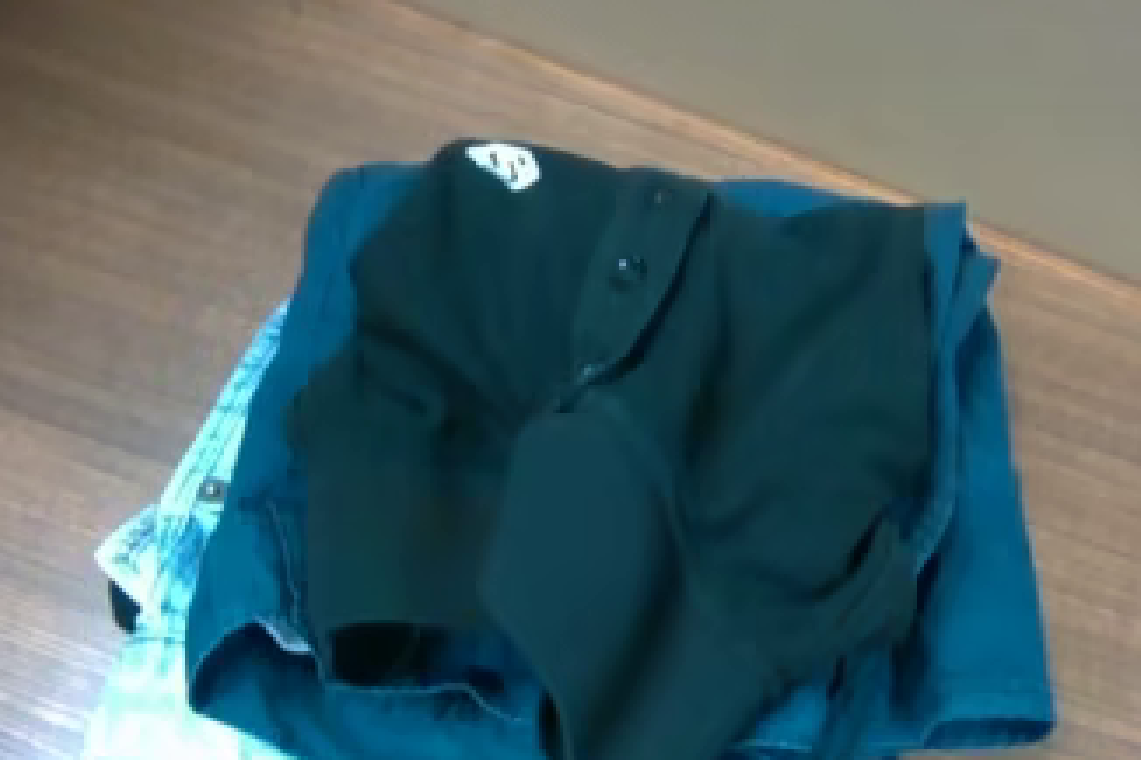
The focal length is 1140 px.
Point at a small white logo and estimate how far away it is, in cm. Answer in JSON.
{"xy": [502, 159], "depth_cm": 37.9}
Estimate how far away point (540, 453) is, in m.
0.31
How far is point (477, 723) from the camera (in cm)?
33.5
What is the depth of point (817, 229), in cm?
38.5
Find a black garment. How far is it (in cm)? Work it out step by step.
Location: (610, 425)
Edges: (299, 454), (905, 548)
Size in the image = √((905 − 299)² + (548 − 454)²) = 613 px
Physical size ≈ 18.0 cm
Distance = focal length × physical size / size in the image = 1140 × 18.0 / 613 = 33.5 cm
